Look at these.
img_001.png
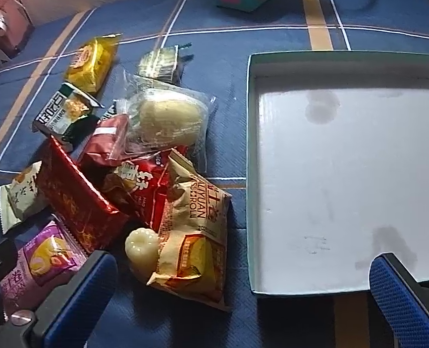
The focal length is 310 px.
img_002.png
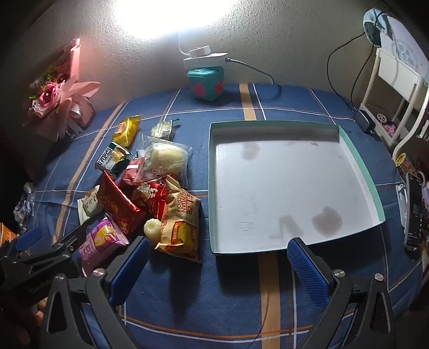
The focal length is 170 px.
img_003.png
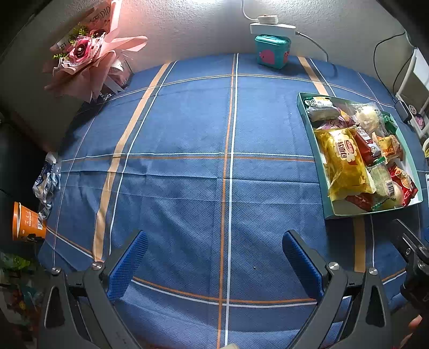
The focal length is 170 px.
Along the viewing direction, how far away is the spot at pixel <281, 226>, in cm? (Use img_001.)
about 23.2 cm

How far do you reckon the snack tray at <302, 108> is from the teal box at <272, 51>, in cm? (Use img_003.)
about 19.9 cm

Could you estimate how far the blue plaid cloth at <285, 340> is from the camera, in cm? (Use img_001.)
about 18.7 cm

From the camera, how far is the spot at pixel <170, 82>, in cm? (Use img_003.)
about 37.5 cm

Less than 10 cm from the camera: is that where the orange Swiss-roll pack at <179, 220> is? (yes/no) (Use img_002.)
no

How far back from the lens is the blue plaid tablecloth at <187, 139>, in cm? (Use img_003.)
about 28.2 cm

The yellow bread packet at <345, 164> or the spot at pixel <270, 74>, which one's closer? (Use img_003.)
the yellow bread packet at <345, 164>

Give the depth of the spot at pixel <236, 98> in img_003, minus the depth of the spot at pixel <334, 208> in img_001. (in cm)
7.4 cm

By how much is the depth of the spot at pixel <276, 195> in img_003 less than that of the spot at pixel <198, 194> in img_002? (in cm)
3.9 cm

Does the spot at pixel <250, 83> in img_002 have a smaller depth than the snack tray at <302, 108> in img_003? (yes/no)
no

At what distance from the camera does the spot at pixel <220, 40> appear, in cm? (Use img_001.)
about 37.0 cm

